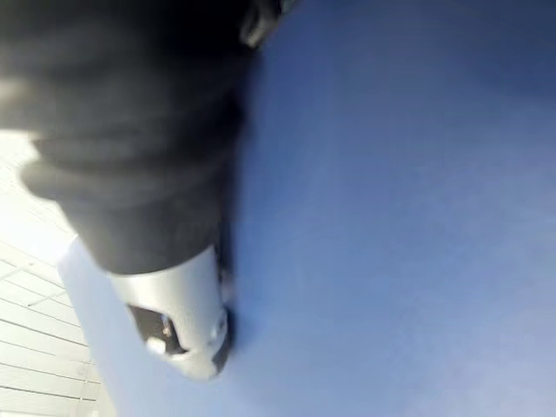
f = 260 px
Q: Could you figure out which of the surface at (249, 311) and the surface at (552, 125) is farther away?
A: surface at (249, 311)
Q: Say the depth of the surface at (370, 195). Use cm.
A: 5.9
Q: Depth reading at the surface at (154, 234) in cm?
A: 6.5
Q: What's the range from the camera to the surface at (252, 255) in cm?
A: 8.3
